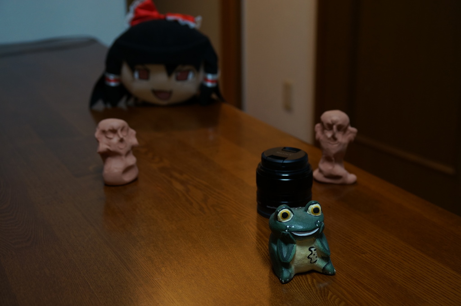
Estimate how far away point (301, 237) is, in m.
0.58
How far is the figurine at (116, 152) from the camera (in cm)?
82.6
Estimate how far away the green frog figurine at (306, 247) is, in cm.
60.7
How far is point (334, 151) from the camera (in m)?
0.80
